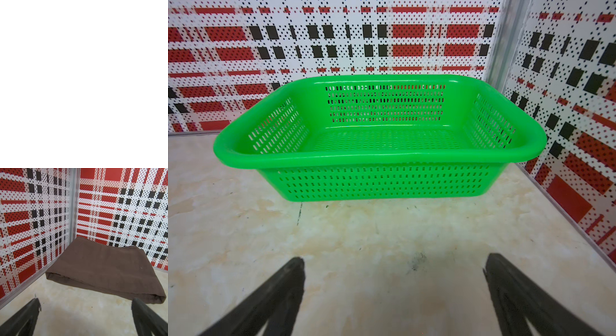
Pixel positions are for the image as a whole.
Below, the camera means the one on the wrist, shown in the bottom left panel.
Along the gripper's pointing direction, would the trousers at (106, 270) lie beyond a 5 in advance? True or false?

True.

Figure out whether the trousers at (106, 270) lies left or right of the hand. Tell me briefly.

Right for the trousers at (106, 270).

